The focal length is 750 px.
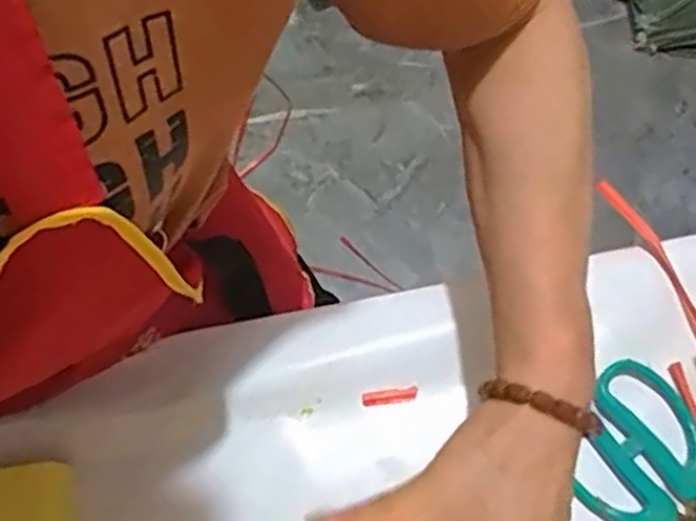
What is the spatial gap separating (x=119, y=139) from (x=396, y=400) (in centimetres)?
26.5

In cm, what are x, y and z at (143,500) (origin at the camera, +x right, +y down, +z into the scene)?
(-11.2, 13.2, 43.7)

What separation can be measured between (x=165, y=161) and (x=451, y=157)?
127.0 cm

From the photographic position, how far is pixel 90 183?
0.751 ft

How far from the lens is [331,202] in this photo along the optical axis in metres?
1.472

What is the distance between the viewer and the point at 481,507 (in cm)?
29.3

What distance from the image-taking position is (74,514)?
0.432 metres

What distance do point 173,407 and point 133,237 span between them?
0.220 m

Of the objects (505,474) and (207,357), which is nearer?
(505,474)

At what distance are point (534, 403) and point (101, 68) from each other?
0.205 metres

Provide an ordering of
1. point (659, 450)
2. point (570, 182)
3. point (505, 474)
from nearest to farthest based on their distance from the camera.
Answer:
point (505, 474)
point (570, 182)
point (659, 450)

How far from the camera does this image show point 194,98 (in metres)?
0.247

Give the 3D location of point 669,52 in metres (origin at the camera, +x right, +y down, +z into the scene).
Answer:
(0.690, -0.446, 1.538)

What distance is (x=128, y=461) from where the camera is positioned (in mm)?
443

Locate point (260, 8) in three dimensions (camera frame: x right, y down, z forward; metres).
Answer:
(-0.028, -0.083, 0.242)

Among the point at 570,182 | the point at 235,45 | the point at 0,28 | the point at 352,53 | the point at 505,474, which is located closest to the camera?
the point at 0,28

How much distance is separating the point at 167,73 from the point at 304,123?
132.4cm

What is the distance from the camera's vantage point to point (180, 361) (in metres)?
0.457

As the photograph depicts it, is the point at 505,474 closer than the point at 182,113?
No

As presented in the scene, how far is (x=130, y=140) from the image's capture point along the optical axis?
23.7 cm

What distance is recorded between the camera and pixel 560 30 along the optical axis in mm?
336

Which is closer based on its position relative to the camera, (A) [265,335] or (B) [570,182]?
(B) [570,182]

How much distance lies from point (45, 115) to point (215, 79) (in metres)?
0.060
